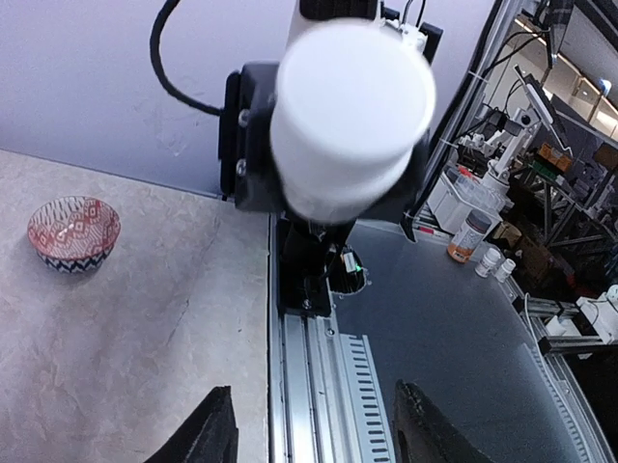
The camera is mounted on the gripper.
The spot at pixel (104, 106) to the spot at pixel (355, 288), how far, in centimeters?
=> 55.7cm or so.
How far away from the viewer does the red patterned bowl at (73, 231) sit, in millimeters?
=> It's 367mm away.
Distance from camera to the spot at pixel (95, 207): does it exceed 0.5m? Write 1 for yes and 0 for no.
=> 0
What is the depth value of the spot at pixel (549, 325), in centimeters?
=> 58.7cm from the camera.
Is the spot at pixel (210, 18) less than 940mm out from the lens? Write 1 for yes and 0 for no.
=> 1
